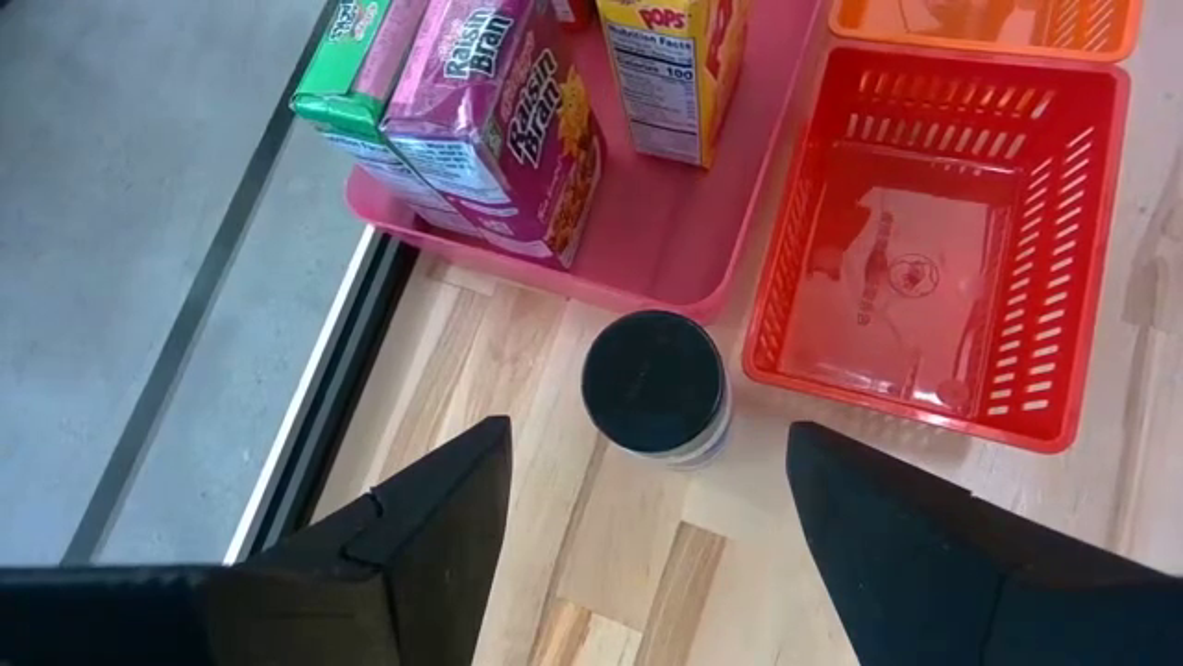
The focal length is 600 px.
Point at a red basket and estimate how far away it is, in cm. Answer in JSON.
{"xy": [934, 241], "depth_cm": 27.9}
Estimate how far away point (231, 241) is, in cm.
142.1
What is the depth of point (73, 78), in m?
1.714
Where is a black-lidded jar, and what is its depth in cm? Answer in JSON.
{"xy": [651, 385], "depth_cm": 18.2}
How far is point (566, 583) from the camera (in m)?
0.281
